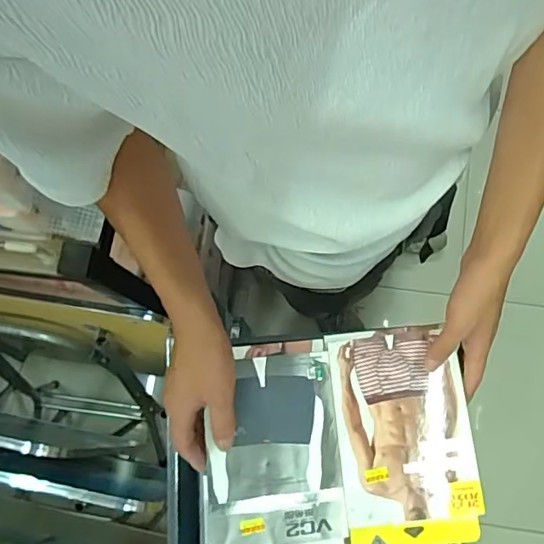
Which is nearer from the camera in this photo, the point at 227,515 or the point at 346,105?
the point at 346,105

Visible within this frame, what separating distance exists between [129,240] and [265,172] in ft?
0.495

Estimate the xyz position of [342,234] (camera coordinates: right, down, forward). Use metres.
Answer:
(0.065, -0.034, 0.460)

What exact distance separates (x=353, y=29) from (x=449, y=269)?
115.5 cm

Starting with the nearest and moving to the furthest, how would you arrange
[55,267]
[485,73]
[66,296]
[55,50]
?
[55,50], [485,73], [55,267], [66,296]

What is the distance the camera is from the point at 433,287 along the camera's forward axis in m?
1.338

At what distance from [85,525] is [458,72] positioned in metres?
1.578

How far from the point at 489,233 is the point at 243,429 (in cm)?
29.8

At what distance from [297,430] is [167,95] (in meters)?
0.351

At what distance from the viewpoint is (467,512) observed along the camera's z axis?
1.524 feet

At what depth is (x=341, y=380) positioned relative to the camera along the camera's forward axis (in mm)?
521

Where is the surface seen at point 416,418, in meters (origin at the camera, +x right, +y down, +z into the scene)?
(0.146, 0.148, 0.499)

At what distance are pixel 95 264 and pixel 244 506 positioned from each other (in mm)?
350

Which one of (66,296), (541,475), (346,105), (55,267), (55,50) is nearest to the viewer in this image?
(55,50)

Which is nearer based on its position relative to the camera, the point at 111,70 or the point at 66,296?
the point at 111,70

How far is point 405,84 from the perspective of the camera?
325 mm

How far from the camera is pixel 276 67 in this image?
27.2 centimetres

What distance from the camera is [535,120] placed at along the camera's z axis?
0.420 meters

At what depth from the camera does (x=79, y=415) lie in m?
1.585

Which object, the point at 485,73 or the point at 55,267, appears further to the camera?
the point at 55,267

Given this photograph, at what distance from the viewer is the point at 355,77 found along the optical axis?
0.297 meters

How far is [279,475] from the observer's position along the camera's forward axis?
495mm

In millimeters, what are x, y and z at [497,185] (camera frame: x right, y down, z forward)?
(202, -77, 444)
